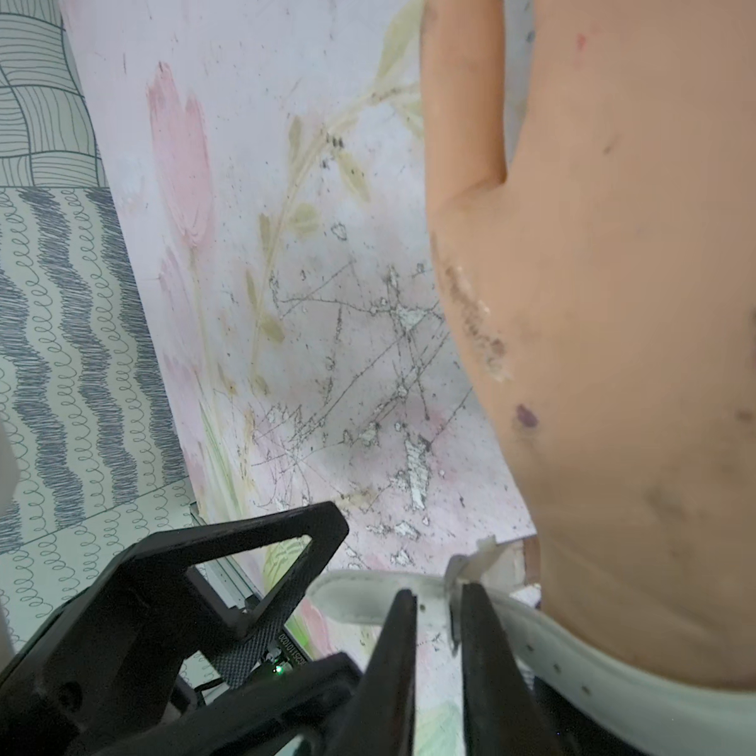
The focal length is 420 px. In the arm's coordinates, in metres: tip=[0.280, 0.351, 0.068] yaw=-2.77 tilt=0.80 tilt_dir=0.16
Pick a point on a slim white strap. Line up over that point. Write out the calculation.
Slim white strap: at (668, 717)
Where the gripper would land: (491, 565)
Offset right in the picture ≈ 0.045 m
Offset up in the picture ≈ 0.008 m, ignoring height (the point only appears below the landing spot because of the viewpoint)
Picture right, in the arm's axes = (cos(yaw), sin(yaw)) = (cos(-2.77), sin(-2.77)) = (-0.932, -0.363)
Picture up, in the arm's axes = (-sin(yaw), cos(yaw)) = (0.363, -0.932)
Move = offset right × picture right + offset up × picture up = 0.045 × (-0.932, -0.363) + 0.008 × (0.363, -0.932) = (-0.039, -0.024) m
New position = tip + move = (0.280, 0.351) + (-0.039, -0.024) = (0.241, 0.327) m
Length of the move = √((-0.039)² + (-0.024)²) = 0.046 m
Lined up to begin with (within 0.02 m)? 0.046 ≥ 0.02, so no
